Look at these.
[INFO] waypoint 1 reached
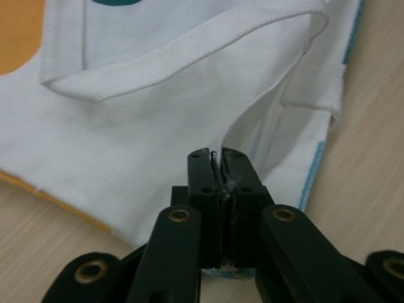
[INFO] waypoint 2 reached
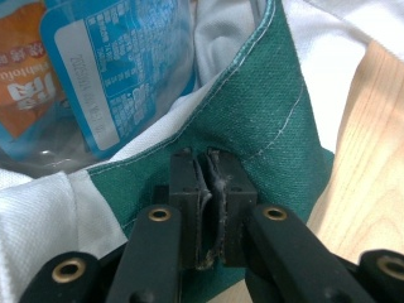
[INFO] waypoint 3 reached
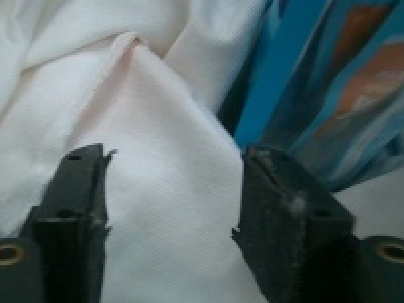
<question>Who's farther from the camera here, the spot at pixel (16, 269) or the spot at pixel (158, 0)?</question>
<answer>spot at pixel (158, 0)</answer>
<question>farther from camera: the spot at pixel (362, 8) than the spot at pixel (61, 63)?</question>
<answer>no</answer>
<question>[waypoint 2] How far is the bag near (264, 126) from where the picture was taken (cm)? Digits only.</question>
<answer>10.2</answer>
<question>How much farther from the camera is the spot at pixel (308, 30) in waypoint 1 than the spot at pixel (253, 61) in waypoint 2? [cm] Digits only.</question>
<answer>7.3</answer>
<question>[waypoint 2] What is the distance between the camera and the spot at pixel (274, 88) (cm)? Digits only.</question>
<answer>10.0</answer>
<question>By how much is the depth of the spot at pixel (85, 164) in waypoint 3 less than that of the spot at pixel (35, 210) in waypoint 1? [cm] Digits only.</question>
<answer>7.7</answer>
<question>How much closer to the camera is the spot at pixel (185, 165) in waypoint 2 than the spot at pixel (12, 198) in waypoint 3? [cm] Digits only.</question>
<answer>6.8</answer>
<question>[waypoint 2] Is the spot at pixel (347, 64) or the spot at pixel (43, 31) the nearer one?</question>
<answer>spot at pixel (43, 31)</answer>
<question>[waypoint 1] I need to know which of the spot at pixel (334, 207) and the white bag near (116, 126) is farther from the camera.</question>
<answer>white bag near (116, 126)</answer>
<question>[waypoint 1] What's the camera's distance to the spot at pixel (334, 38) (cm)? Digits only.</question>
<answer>17.3</answer>
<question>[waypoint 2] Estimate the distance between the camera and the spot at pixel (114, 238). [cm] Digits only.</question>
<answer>9.7</answer>
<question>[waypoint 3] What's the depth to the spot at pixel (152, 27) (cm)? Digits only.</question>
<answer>21.1</answer>
